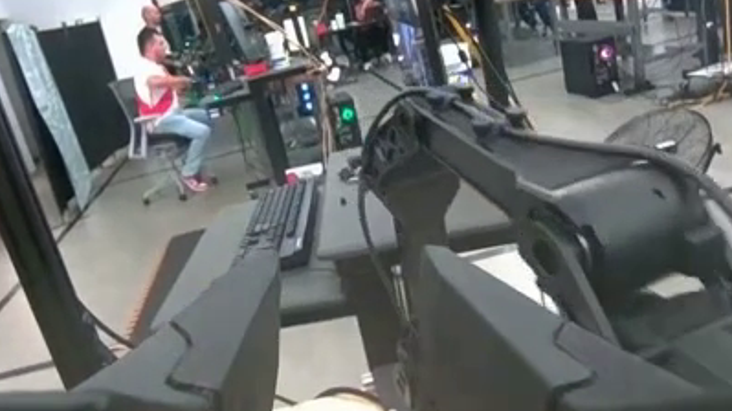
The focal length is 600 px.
**Question:** Depth to point column 342, row 94, please.
**Answer:** roughly 4.98 meters

**Question:** What's the distance between point column 342, row 94 and point column 19, row 382?
**Answer:** roughly 3.24 meters

**Question:** What is the depth value of point column 520, row 202?
**Answer:** roughly 0.32 meters

**Question:** What's the distance from my viewpoint to point column 184, row 182?
**Answer:** roughly 4.86 meters

**Question:** Depth of point column 19, row 382 from the viewer?
**Answer:** roughly 2.73 meters

**Question:** Please tell me the depth of point column 197, row 171 as seen from the camera.
**Answer:** roughly 4.92 meters

**Question:** Find which of point column 255, row 57 and point column 487, row 356 lies farther from the camera.
**Answer:** point column 255, row 57

**Question:** I'm wondering how far point column 520, row 202 is from point column 197, row 171.
**Answer:** roughly 4.85 meters

